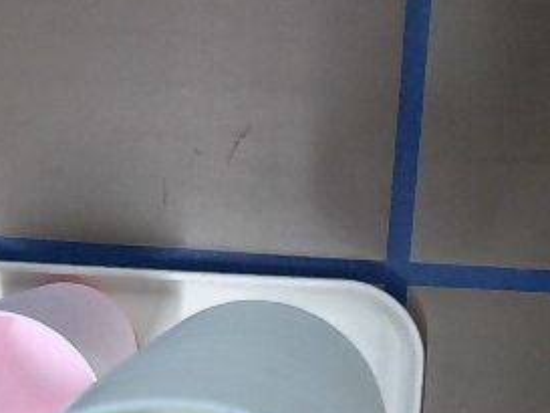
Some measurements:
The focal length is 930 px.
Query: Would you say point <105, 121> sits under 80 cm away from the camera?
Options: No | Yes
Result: Yes
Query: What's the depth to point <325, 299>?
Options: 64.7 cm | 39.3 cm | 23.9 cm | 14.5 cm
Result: 39.3 cm
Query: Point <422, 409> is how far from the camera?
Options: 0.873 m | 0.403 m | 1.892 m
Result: 0.403 m
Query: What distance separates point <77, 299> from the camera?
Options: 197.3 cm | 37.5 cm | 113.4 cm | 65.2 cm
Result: 37.5 cm
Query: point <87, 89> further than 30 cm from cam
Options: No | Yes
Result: Yes
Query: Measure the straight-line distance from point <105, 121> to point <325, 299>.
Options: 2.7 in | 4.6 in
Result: 4.6 in
